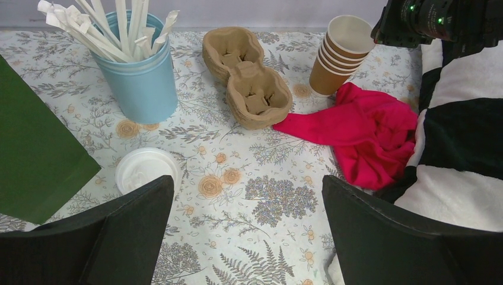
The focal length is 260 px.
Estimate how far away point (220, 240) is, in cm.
40.4
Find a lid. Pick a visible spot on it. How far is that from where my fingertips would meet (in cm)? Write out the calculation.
Where the fingertips would meet: at (248, 177), depth ≈ 14.9 cm
Lid: at (147, 163), depth ≈ 40.5 cm
Forward = object depth - fingertip depth = 40.5 - 14.9 = 25.6 cm
Right of the fingertips ≈ -16.6 cm
Down from the fingertips ≈ 1.0 cm
Total distance = sqrt(forward^2 + right^2 + down^2) = sqrt(25.6^2 + (-16.6)^2 + 1.0^2) = 30.5 cm
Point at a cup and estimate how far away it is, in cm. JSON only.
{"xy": [352, 43], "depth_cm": 47.4}
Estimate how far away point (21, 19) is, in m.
0.515
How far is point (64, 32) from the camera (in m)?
0.523
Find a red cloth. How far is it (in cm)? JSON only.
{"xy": [367, 124], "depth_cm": 49.1}
